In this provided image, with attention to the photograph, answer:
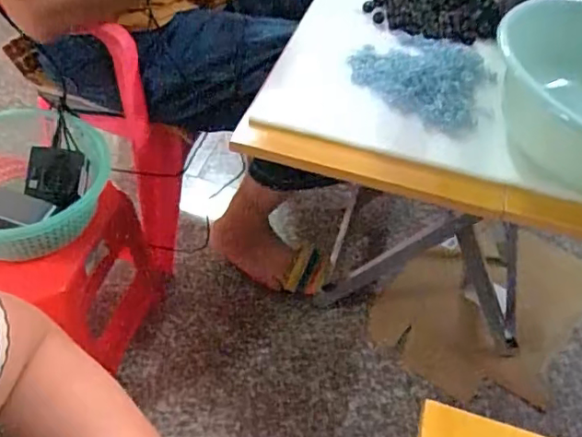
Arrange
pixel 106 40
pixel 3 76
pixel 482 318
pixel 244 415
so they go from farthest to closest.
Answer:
pixel 3 76 → pixel 482 318 → pixel 244 415 → pixel 106 40

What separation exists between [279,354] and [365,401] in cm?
16.6

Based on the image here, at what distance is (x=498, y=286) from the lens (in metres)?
1.114

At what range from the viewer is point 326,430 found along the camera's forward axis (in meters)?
0.918

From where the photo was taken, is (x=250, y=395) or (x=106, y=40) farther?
(x=250, y=395)

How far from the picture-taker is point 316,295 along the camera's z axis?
3.518ft

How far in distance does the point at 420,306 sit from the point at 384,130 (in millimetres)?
566

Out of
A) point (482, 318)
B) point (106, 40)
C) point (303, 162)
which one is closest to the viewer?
point (303, 162)

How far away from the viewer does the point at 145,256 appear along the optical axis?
1042mm

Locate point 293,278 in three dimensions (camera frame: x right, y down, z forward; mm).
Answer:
(4, 117, 1096)

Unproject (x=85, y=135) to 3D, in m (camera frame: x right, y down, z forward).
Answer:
(-0.296, -0.118, 0.793)

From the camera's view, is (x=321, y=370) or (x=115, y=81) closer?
(x=115, y=81)

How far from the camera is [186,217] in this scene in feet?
4.459

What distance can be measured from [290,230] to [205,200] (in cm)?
25.7

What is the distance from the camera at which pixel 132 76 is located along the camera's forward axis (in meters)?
0.854

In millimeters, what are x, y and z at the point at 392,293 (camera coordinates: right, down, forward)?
(202, 150, 1136)

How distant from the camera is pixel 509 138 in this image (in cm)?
63.1

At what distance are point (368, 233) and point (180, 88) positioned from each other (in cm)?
54.0

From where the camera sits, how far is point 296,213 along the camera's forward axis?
4.068 feet

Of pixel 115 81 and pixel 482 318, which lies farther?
pixel 482 318

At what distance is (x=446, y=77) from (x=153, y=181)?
0.521 m

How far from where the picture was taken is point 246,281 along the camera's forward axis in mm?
1106

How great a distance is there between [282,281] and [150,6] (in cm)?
54.8
